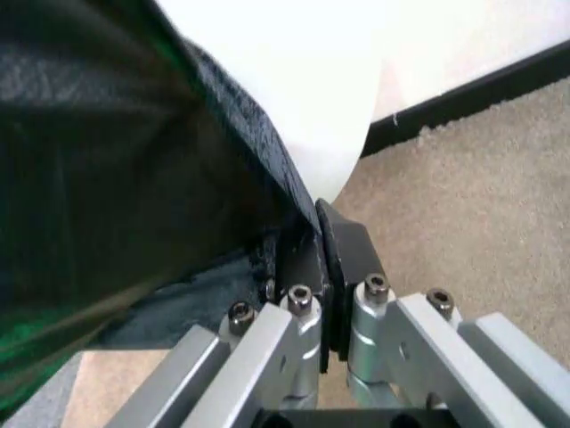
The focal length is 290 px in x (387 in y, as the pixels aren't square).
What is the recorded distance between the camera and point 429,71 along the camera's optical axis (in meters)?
0.466

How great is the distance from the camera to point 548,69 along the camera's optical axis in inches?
17.56

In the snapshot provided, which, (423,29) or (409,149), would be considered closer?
(423,29)

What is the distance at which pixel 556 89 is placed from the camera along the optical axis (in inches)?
17.97

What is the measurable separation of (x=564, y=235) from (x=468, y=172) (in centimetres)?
13.5

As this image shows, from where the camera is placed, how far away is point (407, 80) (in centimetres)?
47.7

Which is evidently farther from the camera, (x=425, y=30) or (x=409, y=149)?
(x=409, y=149)

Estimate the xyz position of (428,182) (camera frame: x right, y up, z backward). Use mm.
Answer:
(254, 41, -491)

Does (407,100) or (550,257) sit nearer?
(550,257)

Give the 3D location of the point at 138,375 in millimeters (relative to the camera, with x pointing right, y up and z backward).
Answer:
(-283, -241, -573)

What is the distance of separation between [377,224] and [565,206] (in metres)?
0.250

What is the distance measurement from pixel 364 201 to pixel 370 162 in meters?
0.067

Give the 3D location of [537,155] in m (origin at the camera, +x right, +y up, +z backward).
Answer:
(0.391, 0.067, -0.433)

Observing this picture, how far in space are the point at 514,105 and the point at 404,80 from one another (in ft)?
0.620

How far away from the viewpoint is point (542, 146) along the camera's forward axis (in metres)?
0.434

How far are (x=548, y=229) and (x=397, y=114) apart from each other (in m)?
0.252

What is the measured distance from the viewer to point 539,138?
44.0 centimetres

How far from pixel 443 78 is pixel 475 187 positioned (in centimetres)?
14.3

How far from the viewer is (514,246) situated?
1.304ft

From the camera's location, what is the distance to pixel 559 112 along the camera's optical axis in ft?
1.449

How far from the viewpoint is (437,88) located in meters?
0.487
